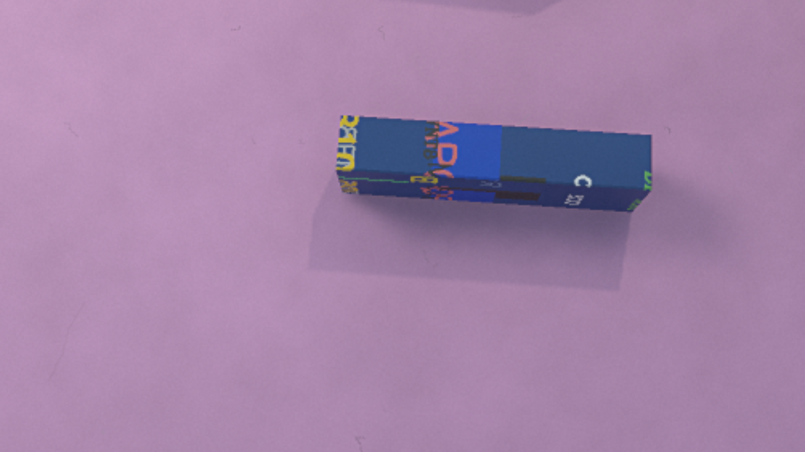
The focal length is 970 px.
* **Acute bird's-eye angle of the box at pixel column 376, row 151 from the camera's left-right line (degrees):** 4
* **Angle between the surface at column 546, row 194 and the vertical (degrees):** 0
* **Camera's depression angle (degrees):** 77
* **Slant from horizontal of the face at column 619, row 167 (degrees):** 0
